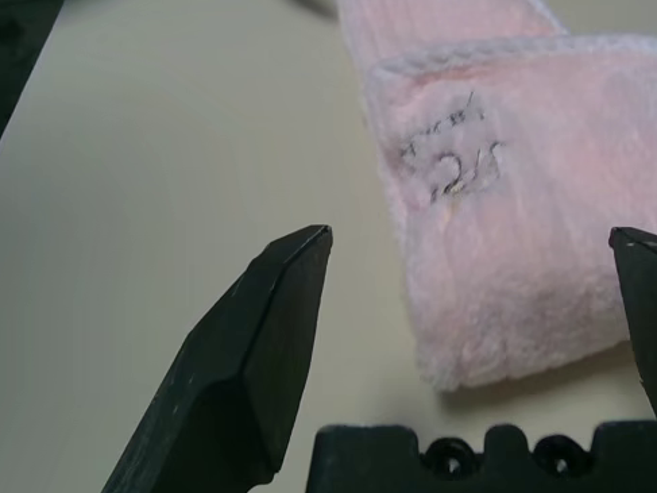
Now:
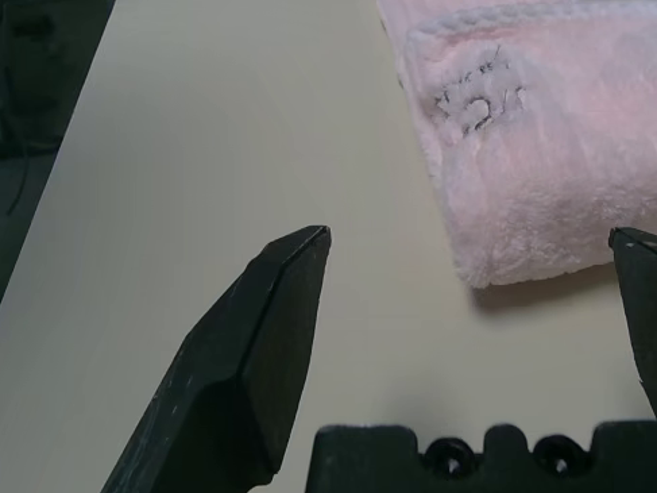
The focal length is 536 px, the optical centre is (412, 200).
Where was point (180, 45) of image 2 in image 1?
[128, 69]
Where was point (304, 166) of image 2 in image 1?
[257, 214]
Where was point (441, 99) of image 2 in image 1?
[407, 151]
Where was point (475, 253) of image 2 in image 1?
[441, 354]
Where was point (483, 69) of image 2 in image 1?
[454, 118]
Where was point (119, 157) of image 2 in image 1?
[48, 202]
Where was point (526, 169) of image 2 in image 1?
[502, 253]
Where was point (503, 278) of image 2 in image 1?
[476, 379]
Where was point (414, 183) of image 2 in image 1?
[381, 233]
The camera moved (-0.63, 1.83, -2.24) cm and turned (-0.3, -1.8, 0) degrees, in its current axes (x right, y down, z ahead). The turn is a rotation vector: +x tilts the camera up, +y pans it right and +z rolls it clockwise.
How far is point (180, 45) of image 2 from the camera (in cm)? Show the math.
In image 1: (128, 69)
Lens distortion: small
Corrected for the turn = (128, 69) rotated by (0.3, 1.8, 0) degrees = (149, 68)
Parallax in x = 149 - 180 = -31 px
Pixels from centre = 149 - 412 = -263 px
Depth = (focal length * move right - pixels from centre * move ahead) / parallax = (536 * (-0.63) - (-263) * (-2.24)) / (-31) = (-337.68 - 589.12) / (-31) = -926.8 / (-31) = 29.9 cm
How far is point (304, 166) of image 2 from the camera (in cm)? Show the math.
In image 1: (257, 214)
Lens distortion: small
Corrected for the turn = (257, 214) rotated by (0.3, 1.8, 0) degrees = (275, 211)
Parallax in y = 211 - 166 = 45 px
Pixels from centre = 211 - 200 = 11 px
Depth = (focal length * move down - pixels from centre * move ahead) / parallax = (536 * 1.83 - 11 * (-2.24)) / 45 = (980.88 - (-24.64)) / 45 = 1005.52 / 45 = 22.3 cm
